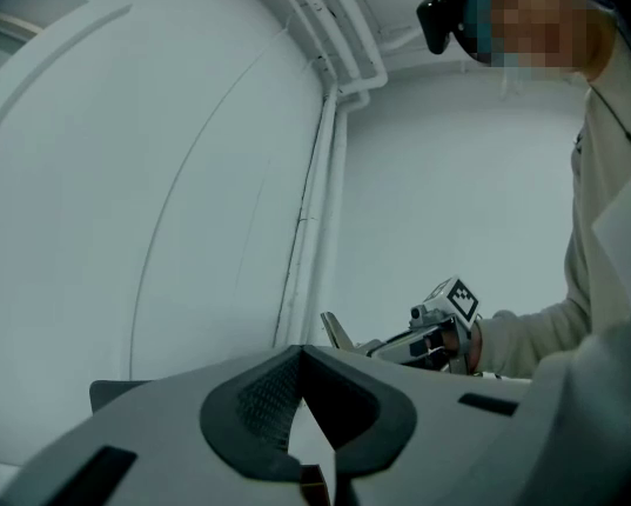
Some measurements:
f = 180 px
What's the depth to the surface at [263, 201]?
62.1 centimetres
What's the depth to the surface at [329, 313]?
23.7 centimetres
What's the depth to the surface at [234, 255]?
51.4 centimetres
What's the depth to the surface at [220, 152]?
45.3 centimetres
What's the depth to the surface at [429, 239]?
97.5 centimetres
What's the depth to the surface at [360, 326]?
97.1 centimetres
